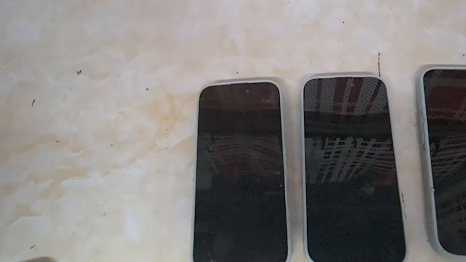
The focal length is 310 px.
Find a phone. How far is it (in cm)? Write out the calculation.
Location: (355, 234)
Edges: (303, 172), (396, 169)
Span in pixels = sqrt((396 - 303)^2 + (172 - 169)^2) = 93 px
Real span: about 7.0 cm
Distance from the camera = focal length * real span / span in pixels = 310 * 7.0 / 93 = 23.3 cm
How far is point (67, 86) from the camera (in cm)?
29.1
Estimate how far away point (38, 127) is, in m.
0.278
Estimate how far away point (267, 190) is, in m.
0.239
